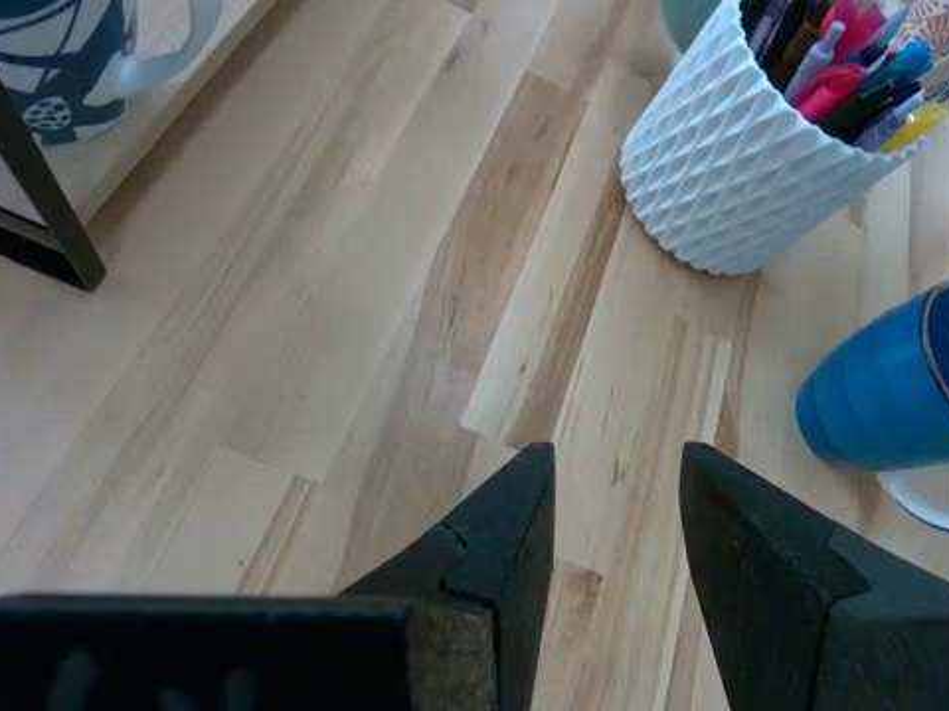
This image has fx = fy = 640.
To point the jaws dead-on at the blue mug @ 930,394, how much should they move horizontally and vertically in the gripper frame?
15 cm to the right, 6 cm down
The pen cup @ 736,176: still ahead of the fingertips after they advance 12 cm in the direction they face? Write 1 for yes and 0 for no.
1
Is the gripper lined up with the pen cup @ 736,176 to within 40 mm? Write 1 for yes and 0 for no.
0
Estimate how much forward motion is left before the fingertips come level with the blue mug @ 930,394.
17 cm
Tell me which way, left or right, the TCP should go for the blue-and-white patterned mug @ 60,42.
left
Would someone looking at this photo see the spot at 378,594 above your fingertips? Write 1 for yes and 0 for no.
0
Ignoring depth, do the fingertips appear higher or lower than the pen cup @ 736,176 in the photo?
lower
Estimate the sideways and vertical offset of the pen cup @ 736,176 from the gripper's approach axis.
7 cm to the right, 3 cm up
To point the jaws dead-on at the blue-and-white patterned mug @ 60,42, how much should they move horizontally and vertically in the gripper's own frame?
16 cm to the left, 8 cm up
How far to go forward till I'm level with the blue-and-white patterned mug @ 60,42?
11 cm
